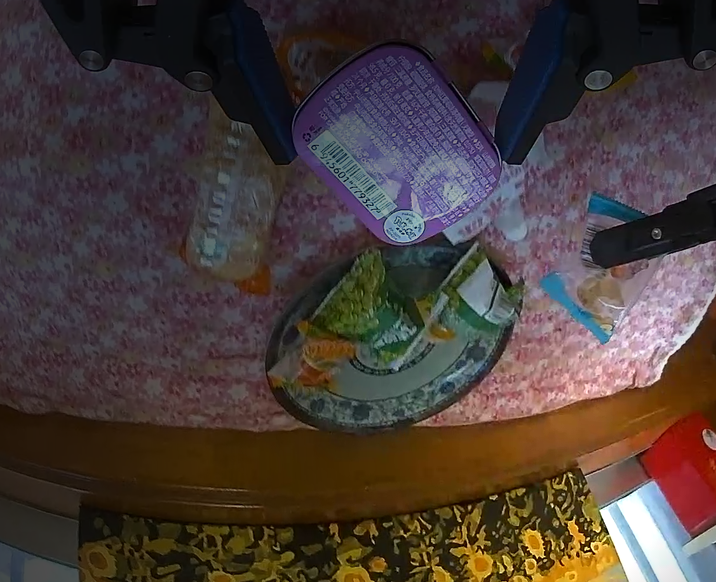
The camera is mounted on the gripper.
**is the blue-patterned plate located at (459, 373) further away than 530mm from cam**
Nope

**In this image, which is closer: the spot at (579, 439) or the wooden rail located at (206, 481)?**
It looks like the wooden rail located at (206, 481) is nearer.

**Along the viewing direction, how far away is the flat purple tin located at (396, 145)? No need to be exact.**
About 102mm.

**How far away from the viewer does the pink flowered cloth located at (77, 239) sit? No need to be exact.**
Looks like 178mm.

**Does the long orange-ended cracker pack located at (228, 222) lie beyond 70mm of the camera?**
Yep

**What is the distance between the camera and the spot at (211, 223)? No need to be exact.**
Estimated at 168mm.

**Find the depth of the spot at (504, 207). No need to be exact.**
About 181mm from the camera.

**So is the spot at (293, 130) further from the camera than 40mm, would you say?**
Yep

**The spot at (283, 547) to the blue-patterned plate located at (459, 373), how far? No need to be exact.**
It comes to 200mm.

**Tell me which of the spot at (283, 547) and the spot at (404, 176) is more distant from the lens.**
That's the spot at (283, 547).

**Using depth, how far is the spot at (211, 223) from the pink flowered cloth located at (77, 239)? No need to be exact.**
Looks like 93mm.

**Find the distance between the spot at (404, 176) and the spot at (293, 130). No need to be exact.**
~34mm

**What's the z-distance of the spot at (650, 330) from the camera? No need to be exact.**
It's about 362mm away.

